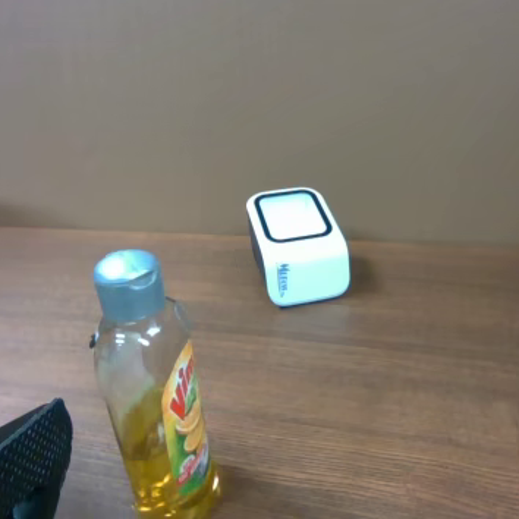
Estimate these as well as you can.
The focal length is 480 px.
Q1. Does a leftward nudge carry the bottle near x=144, y=351 toward the centre or away from the centre of the image?
A1. away from the centre

Q2. If I add a logo on one half, which half keeps it off the bottle near x=144, y=351, right or left?
A2. right

